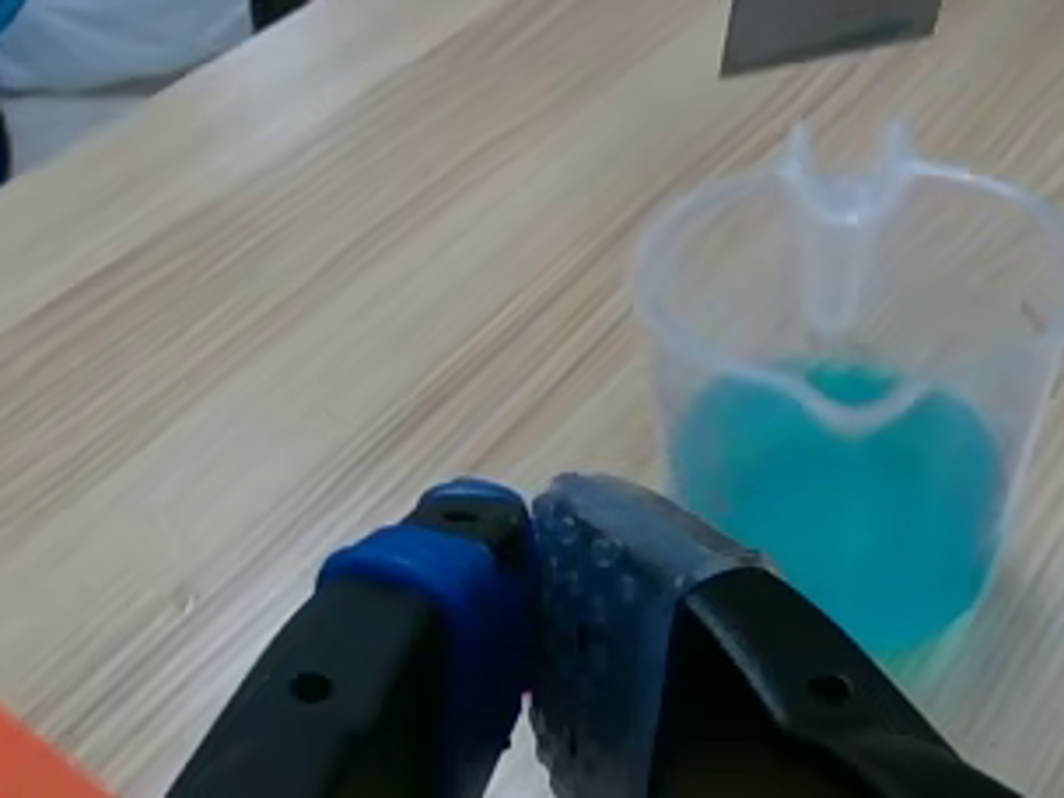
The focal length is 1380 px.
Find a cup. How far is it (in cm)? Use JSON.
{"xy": [855, 358], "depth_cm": 34.7}
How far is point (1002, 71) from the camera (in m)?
0.503
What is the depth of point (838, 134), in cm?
48.2
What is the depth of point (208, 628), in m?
0.344
